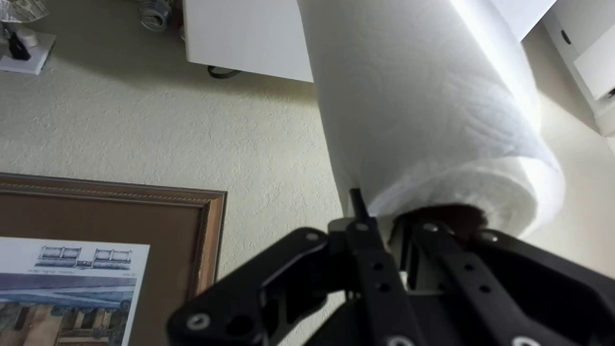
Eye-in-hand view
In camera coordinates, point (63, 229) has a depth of 20.9 inches.
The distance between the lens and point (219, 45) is 22.0 inches.
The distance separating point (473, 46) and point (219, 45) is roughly 19.3 inches.
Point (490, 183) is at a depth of 5.0 inches.
